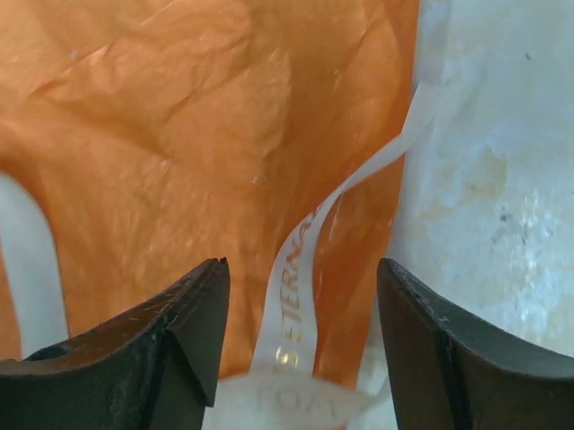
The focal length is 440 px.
depth at point x=142, y=255	18 cm.
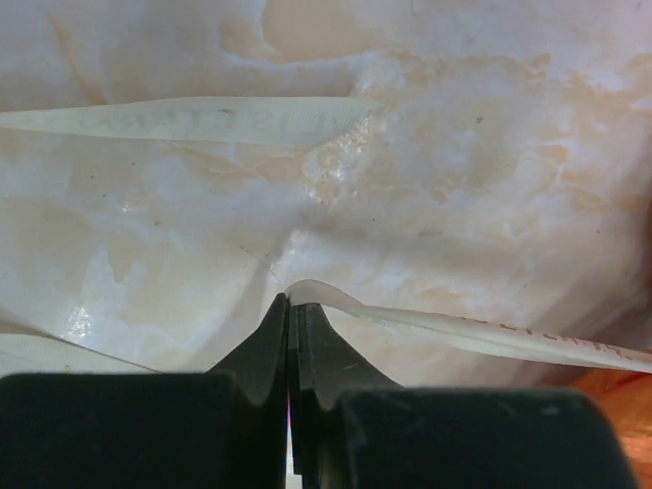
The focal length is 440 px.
depth at point x=623, y=330	24 cm.
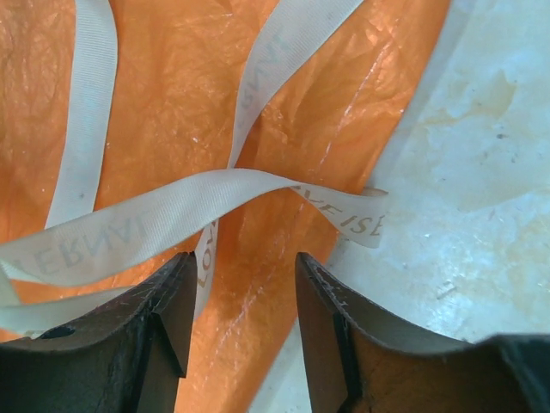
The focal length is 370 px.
depth at point x=216, y=305	17 cm.
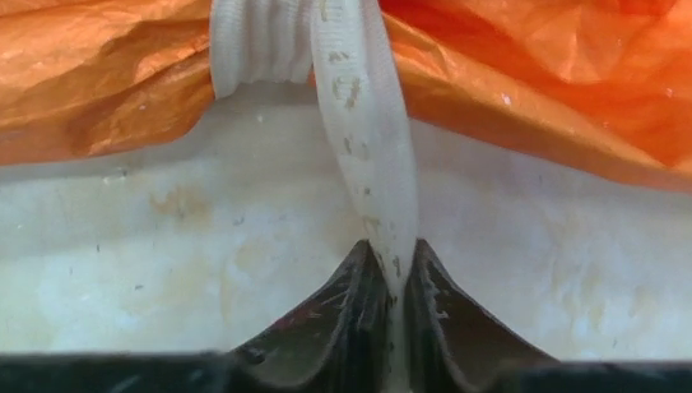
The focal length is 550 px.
depth at point x=297, y=158	16 cm.
